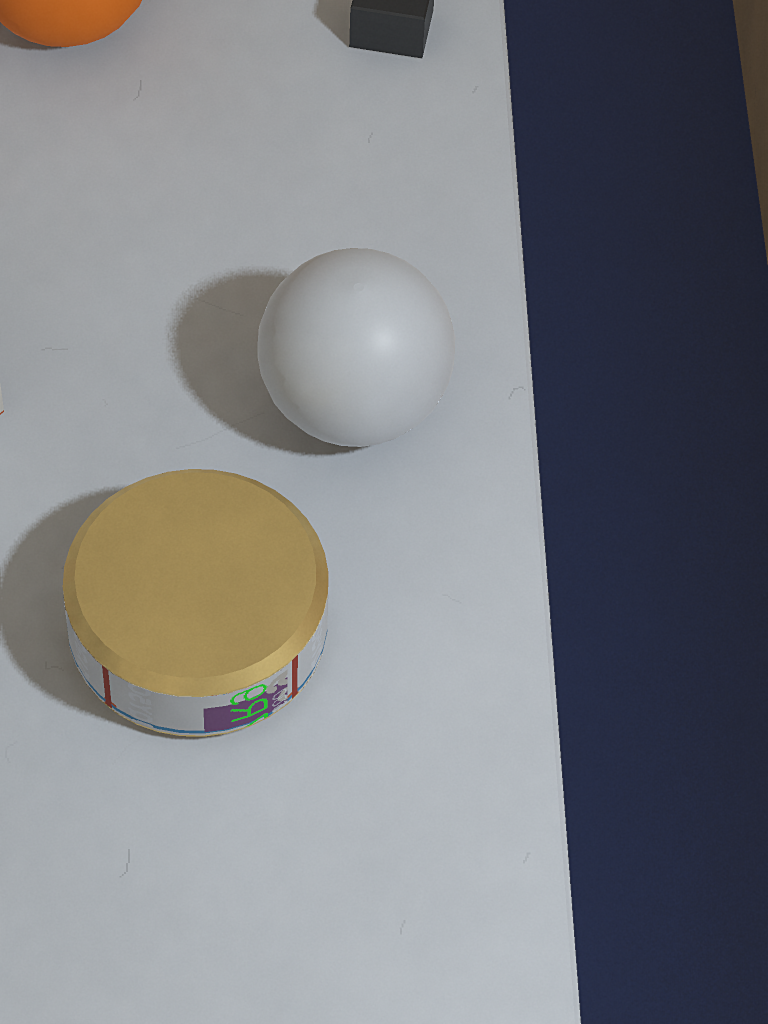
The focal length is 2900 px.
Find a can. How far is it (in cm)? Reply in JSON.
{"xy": [196, 602], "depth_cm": 91.8}
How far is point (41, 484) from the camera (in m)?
0.982
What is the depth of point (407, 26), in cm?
107.6
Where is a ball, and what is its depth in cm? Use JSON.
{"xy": [356, 347], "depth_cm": 94.3}
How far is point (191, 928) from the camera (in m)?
0.895
